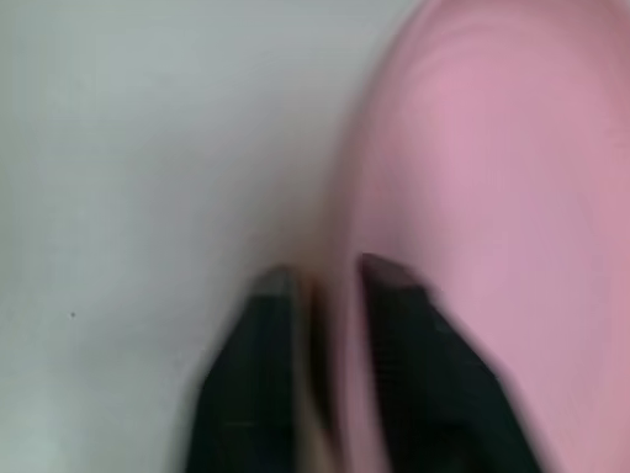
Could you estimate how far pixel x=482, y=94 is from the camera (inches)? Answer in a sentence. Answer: From where the picture was taken, pixel x=482, y=94 is about 5.3 in away.
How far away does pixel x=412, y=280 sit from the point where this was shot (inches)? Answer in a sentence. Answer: Pixel x=412, y=280 has a depth from the camera of 3.3 in.
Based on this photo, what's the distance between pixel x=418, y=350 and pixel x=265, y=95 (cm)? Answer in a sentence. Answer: Between pixel x=418, y=350 and pixel x=265, y=95, the distance is 9.7 cm.
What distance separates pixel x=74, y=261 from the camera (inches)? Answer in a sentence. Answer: Relative to the camera, pixel x=74, y=261 sits at a depth of 4.2 in.
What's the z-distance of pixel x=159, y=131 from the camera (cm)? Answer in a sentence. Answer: Pixel x=159, y=131 lies at roughly 12.5 cm from the camera.
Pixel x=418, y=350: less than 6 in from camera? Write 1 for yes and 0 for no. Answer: 1
